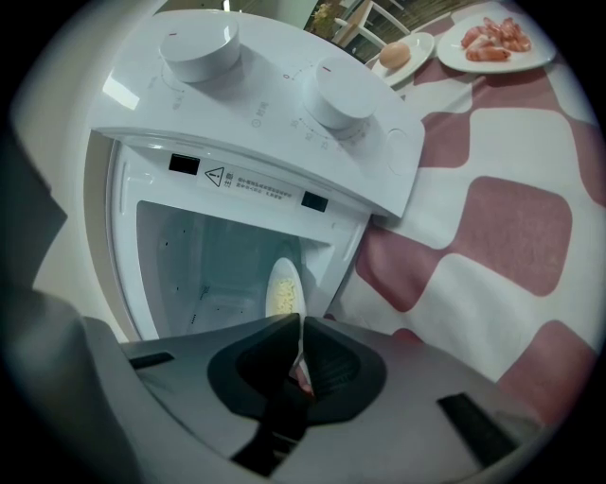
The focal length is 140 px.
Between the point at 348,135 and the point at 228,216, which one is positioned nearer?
the point at 348,135

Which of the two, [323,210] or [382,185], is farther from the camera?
[323,210]

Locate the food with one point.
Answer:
(281, 297)

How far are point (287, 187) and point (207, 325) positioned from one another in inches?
13.98

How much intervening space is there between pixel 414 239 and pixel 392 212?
0.034 meters

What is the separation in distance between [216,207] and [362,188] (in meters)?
0.103

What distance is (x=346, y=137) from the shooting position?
0.232ft

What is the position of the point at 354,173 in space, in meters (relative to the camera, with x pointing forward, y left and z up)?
(0.082, -0.034, 0.044)

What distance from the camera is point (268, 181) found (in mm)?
98

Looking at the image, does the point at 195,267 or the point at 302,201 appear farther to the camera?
the point at 195,267

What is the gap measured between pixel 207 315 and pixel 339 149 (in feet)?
1.357

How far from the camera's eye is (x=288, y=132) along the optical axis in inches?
2.44

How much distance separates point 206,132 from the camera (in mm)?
51

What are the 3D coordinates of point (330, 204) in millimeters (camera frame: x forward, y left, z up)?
(121, -26, 33)

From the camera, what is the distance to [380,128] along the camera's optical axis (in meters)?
0.073

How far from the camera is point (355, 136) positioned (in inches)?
2.82

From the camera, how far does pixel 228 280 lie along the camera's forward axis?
0.382 metres

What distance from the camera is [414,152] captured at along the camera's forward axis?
0.290ft
